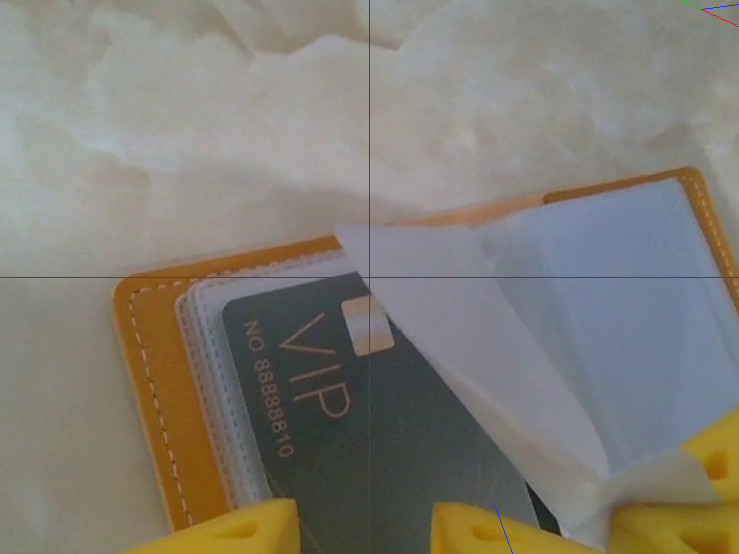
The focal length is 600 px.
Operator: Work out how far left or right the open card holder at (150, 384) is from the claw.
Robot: 3.8cm left
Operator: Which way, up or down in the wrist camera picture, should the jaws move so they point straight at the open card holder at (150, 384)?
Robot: Up
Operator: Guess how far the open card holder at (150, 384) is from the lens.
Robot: 10.6cm
